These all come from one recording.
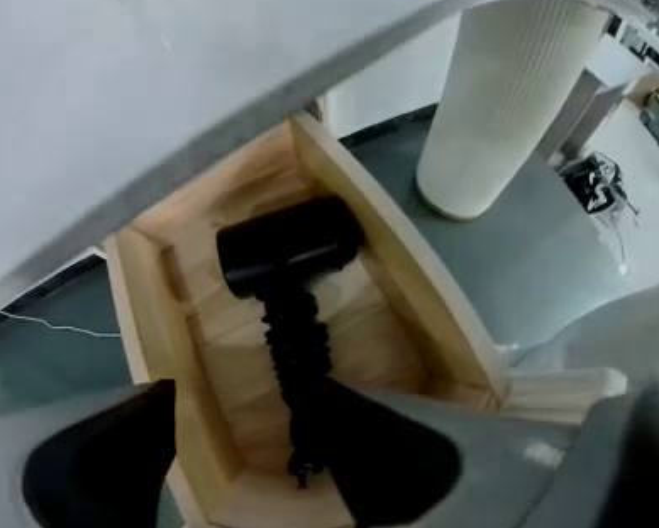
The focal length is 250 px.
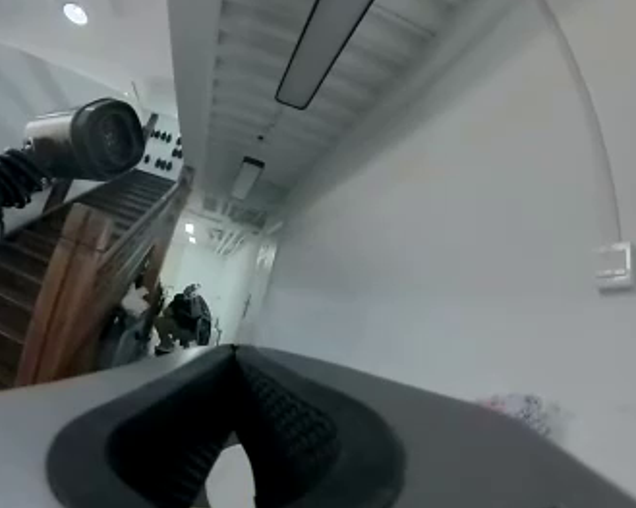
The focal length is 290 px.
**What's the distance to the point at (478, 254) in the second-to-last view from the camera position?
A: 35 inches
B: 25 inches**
A

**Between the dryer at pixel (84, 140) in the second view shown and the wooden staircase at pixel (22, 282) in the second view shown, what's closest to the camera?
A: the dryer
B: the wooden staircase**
A

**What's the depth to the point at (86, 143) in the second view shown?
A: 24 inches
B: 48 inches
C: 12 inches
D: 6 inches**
D

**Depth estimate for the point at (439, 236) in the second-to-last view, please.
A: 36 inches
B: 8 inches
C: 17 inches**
A

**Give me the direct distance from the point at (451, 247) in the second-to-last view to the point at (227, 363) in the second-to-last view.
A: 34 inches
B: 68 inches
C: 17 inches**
A

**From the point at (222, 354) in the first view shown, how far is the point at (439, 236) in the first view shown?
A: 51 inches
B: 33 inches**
B

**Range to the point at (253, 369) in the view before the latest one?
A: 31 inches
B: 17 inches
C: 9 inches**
C

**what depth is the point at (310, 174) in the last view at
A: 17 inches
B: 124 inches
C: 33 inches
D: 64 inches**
B

